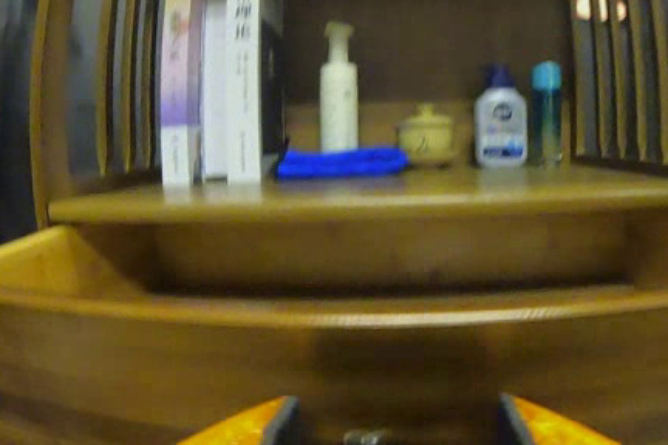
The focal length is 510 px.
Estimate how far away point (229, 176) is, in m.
0.492
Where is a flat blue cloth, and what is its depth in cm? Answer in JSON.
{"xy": [340, 164], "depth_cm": 51.3}
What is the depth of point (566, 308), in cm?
16.4
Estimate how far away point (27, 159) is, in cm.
77.9
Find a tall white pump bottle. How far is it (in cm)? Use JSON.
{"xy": [336, 88], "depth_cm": 55.9}
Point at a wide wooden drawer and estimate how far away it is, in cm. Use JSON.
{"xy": [401, 371], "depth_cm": 16.3}
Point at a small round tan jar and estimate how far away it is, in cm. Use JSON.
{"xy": [427, 135], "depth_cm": 58.0}
